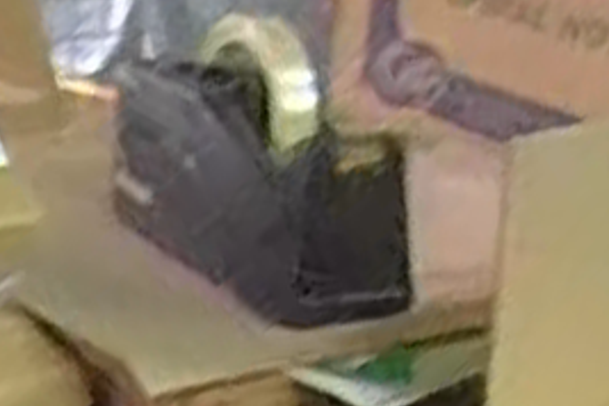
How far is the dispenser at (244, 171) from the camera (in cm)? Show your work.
Edge pixels: (263, 15), (263, 320)
Actual size ≈ 15.8 cm
Size in pixels = 320 − 15 = 305 px
Focal length ≈ 1780 px
Distance from the camera = focal length × actual size ÷ size in pixels = 1780 × 15.8 ÷ 305 = 92.2 cm
